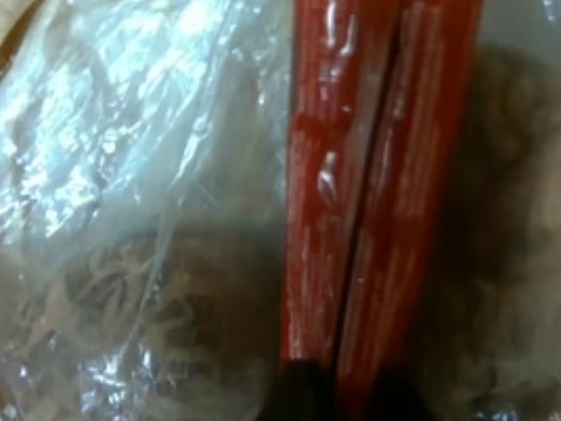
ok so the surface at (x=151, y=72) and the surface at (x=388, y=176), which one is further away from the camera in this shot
the surface at (x=151, y=72)
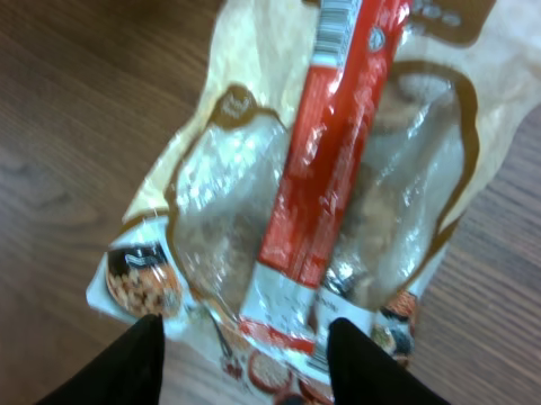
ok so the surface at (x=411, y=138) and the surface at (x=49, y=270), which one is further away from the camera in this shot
the surface at (x=49, y=270)
